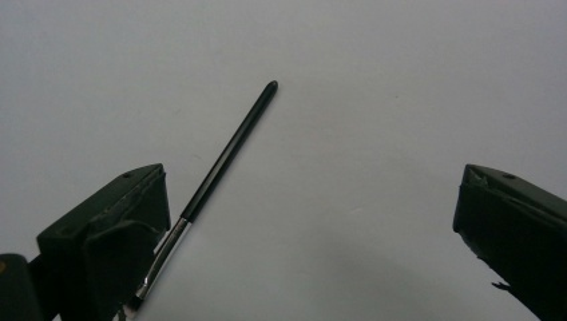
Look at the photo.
Operator: Find the depth of the spot at 252,56. Answer in millimeters.
Robot: 210 mm.
Operator: I want to know how far the spot at 506,98 is from the camera. Answer in millimeters.
Robot: 182 mm.
Operator: I'd like the distance from the camera to the spot at 494,38. Answer in millimeters.
Robot: 206 mm.
